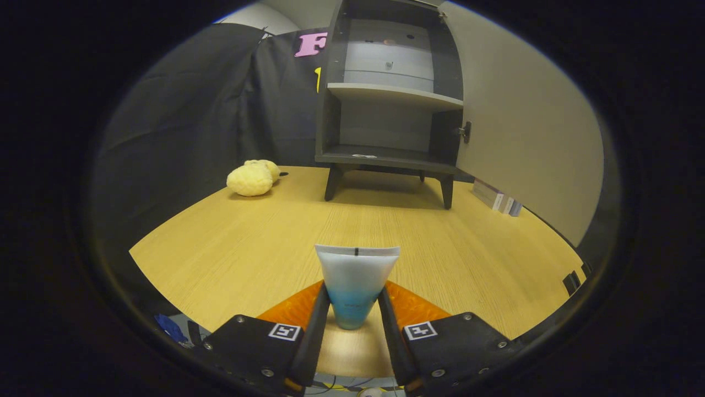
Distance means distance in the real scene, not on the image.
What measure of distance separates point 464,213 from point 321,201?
402 mm

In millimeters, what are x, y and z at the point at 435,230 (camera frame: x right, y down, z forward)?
(172, 62, 362)

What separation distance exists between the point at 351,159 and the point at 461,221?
32.8 centimetres

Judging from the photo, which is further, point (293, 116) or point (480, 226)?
point (293, 116)

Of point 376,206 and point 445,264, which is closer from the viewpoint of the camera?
point 445,264

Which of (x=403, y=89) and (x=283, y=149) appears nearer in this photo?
(x=403, y=89)

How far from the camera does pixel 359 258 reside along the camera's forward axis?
93 mm

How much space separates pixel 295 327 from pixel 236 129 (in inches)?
41.51

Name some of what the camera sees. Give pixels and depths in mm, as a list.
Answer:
- white squeeze tube (357, 281): 101 mm
- dark grey cabinet (385, 99): 426 mm
- table (231, 248): 260 mm

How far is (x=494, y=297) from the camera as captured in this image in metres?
0.181

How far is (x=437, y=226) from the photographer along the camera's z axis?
14.80 inches

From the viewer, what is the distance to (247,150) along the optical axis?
2.631 feet

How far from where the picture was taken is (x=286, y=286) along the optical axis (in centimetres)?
21.0

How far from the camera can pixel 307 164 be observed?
3.042 ft

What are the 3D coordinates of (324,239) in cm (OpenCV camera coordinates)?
(-5.8, 7.1, 32.0)

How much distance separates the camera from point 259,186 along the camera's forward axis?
17.36 inches

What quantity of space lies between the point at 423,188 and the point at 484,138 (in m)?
0.343

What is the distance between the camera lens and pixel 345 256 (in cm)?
9.4
